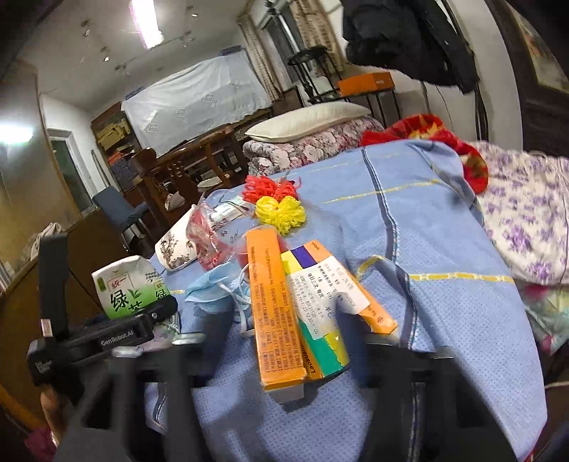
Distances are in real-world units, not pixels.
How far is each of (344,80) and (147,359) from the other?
65.46 inches

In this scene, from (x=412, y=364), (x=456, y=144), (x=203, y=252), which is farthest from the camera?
(x=456, y=144)

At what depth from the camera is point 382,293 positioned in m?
0.128

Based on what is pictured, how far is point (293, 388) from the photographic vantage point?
83 mm

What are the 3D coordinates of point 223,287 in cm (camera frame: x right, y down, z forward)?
(-4.7, 3.4, 15.8)

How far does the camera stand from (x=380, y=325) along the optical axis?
9.4cm

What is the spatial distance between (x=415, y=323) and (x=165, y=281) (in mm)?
290

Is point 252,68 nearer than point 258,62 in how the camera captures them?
No

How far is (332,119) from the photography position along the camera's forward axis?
3.428 ft

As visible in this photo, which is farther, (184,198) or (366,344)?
(184,198)

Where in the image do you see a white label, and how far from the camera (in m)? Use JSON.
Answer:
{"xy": [317, 296], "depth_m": 0.119}

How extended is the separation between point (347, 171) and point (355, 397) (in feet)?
1.075

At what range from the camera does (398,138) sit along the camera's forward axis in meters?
0.784

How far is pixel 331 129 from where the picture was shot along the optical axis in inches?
41.44

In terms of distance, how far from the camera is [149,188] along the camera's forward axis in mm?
1027

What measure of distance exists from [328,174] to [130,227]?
124.42 inches

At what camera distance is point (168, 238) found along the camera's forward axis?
0.895ft

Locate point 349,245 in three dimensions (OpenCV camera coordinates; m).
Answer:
(0.049, 0.002, 0.165)
